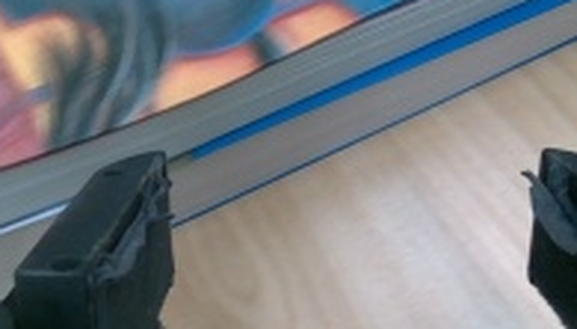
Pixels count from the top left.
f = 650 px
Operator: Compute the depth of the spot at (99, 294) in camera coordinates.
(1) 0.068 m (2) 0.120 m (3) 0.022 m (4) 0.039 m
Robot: 1
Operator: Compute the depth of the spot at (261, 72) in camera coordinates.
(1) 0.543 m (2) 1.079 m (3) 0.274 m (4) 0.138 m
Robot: 4
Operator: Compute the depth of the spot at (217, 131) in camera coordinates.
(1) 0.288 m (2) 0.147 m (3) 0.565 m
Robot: 2
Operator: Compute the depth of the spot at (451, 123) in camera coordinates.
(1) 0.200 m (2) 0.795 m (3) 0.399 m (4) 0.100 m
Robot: 1
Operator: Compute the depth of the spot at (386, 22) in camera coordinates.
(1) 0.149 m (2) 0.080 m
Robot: 1
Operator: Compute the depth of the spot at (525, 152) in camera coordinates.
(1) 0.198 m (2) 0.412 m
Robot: 1
